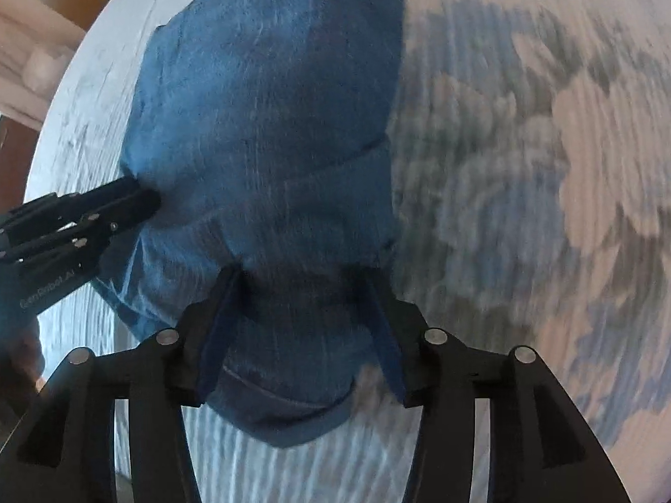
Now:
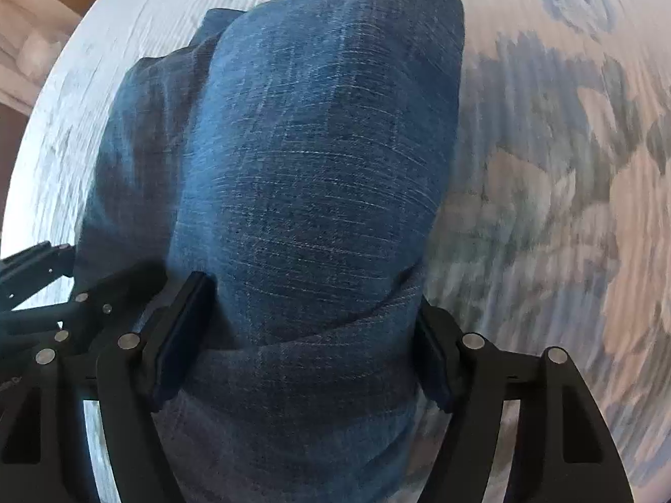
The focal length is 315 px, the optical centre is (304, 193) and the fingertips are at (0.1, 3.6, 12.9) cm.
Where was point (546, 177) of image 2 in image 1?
[485, 96]
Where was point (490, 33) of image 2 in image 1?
out of view
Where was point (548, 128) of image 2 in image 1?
[484, 61]
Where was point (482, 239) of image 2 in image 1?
[433, 141]
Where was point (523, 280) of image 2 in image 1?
[476, 175]
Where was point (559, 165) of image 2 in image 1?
[495, 90]
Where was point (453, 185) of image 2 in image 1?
[406, 101]
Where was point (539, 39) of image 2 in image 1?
out of view
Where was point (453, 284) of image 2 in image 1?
[413, 177]
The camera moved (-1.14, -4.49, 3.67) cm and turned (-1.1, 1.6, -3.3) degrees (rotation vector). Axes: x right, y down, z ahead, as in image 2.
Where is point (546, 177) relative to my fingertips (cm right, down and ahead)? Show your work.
Same point in image 1: (485, 96)
Lens distortion: too large to triangulate
Depth: about 11.5 cm
Right of the camera: about 11.3 cm
Down from the camera: about -0.7 cm
From the fingertips = (right, down, depth) - fingertips = (11.3, -0.7, 11.5) - (0.1, 3.6, 12.9) = (11.2, -4.3, -1.4) cm
Between the fingers? no
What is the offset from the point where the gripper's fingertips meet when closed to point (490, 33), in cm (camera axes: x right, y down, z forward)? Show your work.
Same point in image 1: out of view, so can't triangulate
Depth: about 14.2 cm
Right of the camera: about 10.8 cm
Down from the camera: about -9.3 cm
From the fingertips = (right, down, depth) - fingertips = (10.8, -9.3, 14.2) - (0.1, 3.6, 12.9) = (10.7, -12.9, 1.3) cm
Between the fingers? no
